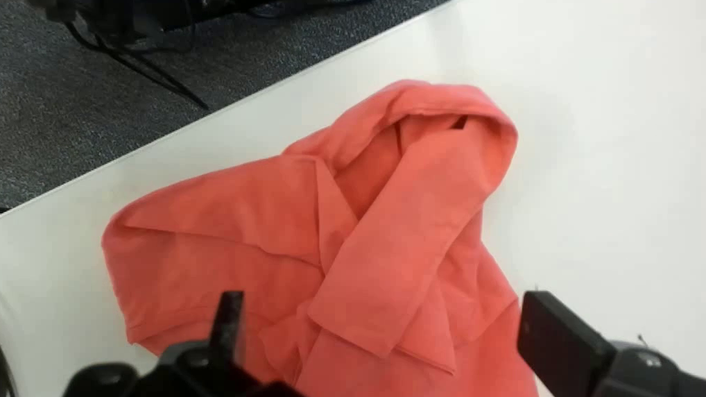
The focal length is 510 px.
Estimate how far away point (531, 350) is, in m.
0.151
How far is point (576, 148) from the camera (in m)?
0.373
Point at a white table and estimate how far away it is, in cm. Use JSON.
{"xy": [619, 144], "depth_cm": 37.1}
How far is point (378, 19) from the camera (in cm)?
108.9
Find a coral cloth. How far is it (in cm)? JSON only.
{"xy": [363, 283], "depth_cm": 35.8}
